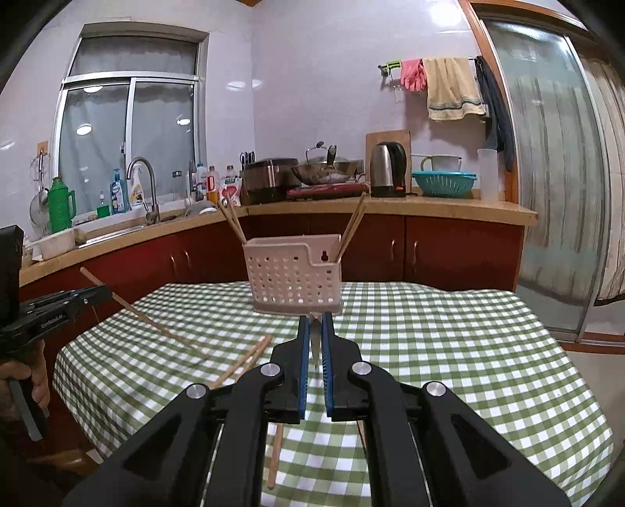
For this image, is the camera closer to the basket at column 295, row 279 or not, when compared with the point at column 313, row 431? no
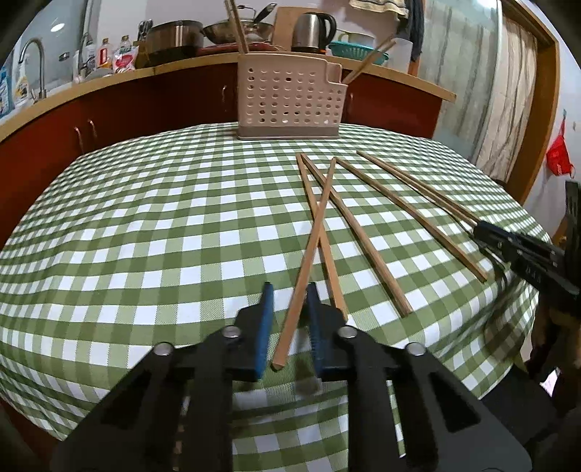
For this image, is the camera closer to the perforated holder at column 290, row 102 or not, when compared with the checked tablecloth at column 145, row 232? no
